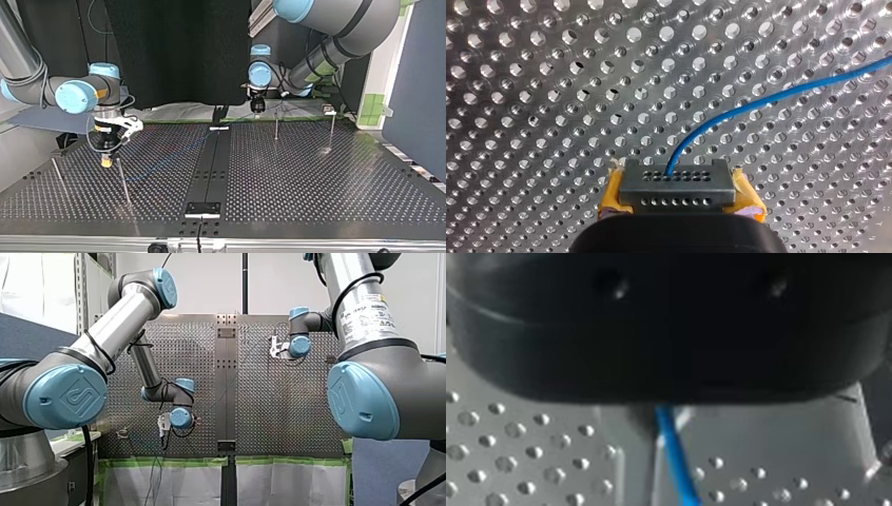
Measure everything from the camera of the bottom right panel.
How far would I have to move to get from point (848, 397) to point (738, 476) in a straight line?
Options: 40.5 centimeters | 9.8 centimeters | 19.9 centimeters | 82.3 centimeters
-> 9.8 centimeters
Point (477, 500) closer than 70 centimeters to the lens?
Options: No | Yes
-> Yes
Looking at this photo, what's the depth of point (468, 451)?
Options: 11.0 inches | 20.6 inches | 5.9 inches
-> 11.0 inches
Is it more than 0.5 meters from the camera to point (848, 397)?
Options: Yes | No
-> No
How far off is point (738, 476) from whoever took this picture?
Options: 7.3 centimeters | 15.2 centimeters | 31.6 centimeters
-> 31.6 centimeters
